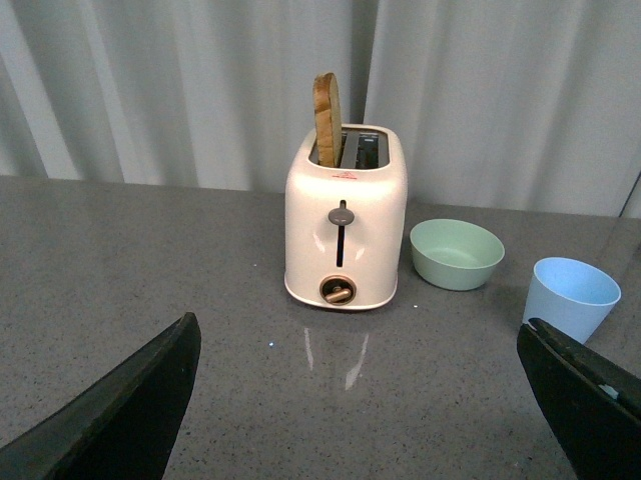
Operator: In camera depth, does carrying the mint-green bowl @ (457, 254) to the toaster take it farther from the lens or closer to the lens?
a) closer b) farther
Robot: a)
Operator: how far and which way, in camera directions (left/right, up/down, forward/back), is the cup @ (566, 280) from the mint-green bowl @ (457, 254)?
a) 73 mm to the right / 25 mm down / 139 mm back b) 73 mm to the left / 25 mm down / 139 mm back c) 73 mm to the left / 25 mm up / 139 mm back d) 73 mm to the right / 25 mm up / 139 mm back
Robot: a)
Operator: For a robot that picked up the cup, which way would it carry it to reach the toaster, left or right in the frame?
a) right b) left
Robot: b)
